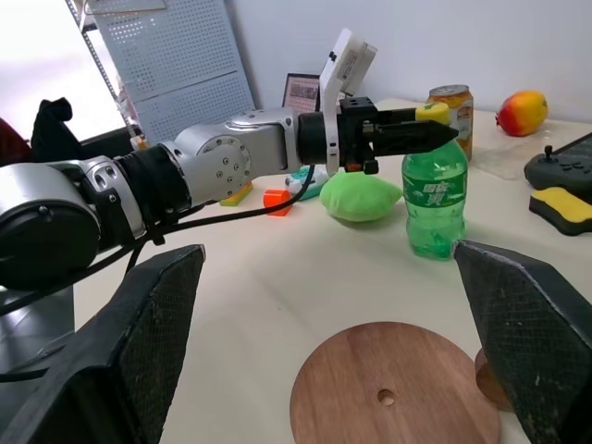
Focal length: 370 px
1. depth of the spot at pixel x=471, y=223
The camera is 43.4 centimetres from the spot at pixel x=471, y=223.
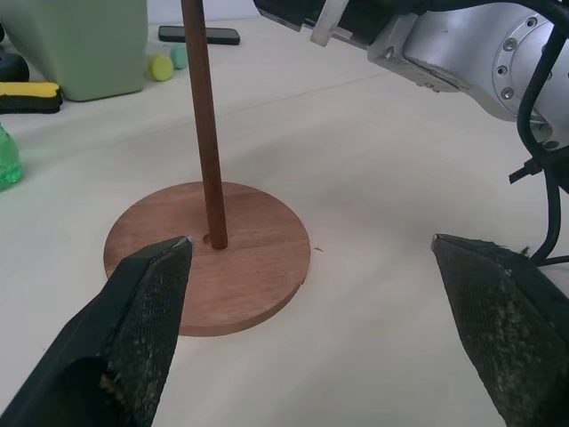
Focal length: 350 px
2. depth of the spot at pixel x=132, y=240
The camera is 23.7 centimetres from the spot at pixel x=132, y=240.
